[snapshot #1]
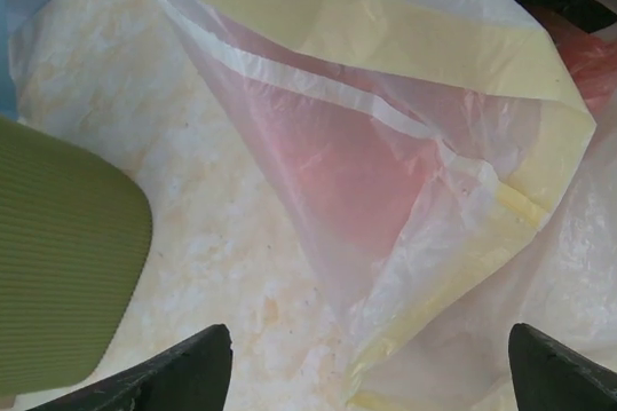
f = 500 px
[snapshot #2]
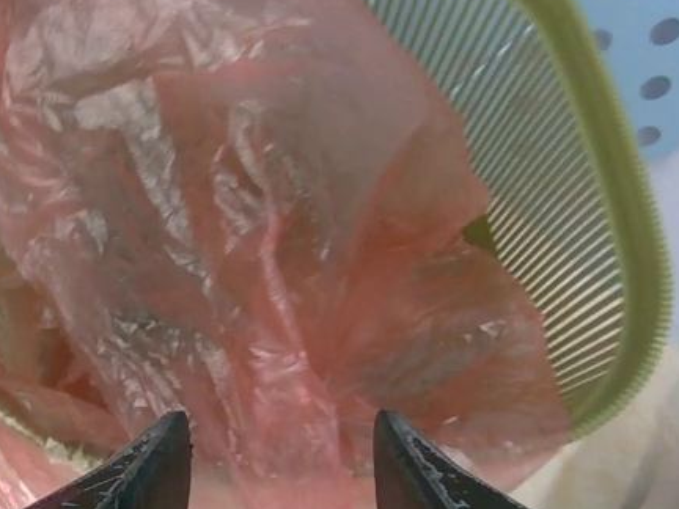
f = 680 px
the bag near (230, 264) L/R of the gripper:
left
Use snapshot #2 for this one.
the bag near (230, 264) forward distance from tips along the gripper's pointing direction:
5.3 cm
